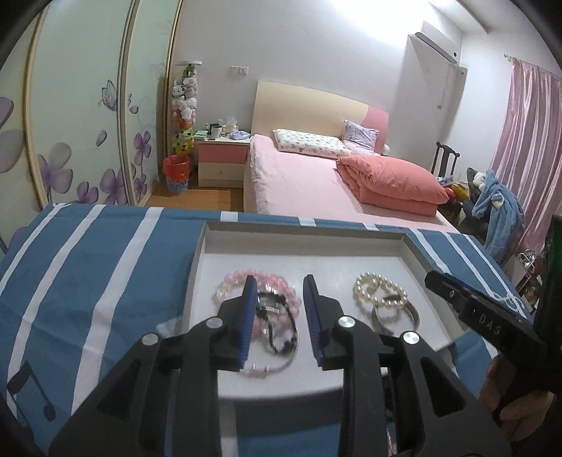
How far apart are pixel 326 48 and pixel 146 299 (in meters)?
2.376

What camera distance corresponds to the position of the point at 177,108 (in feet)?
5.102

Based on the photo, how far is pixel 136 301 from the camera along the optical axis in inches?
7.32

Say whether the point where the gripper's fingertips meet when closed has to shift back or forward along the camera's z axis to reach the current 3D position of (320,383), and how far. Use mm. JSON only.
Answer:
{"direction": "forward", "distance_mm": 25}

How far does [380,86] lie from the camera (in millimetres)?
1818

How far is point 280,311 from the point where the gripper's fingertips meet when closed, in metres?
0.084

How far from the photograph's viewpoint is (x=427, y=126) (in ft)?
7.031

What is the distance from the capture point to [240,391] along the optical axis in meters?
0.139

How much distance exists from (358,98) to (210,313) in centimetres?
242.9

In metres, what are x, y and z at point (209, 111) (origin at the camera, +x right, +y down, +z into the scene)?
(-0.684, -1.138, 1.794)

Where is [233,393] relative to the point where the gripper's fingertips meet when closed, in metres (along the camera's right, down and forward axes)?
(-0.038, 0.100, 0.006)

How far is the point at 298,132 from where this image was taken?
189.9 cm

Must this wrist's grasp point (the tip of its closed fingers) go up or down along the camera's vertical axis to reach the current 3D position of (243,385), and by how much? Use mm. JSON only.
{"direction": "down", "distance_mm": 96}

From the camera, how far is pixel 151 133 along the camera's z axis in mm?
1478

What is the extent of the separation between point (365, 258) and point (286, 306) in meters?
0.163

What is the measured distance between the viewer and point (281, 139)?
1.690 m

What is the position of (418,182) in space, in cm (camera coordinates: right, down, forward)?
(86.8, -29.4, 113.2)

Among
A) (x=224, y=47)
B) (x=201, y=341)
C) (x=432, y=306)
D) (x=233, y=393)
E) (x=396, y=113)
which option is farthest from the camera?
(x=396, y=113)

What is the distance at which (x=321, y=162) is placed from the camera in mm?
1643

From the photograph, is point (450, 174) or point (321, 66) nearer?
point (321, 66)

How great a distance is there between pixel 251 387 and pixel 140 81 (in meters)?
1.773

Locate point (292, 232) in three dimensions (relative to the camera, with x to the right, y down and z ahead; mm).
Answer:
(17, 4, 295)

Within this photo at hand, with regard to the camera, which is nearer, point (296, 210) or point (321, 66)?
point (296, 210)

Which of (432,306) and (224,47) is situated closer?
(432,306)

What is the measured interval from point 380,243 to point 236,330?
12.27 inches

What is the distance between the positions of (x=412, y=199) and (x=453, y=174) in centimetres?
184.1

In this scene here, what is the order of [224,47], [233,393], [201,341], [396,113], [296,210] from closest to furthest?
1. [201,341]
2. [233,393]
3. [296,210]
4. [224,47]
5. [396,113]
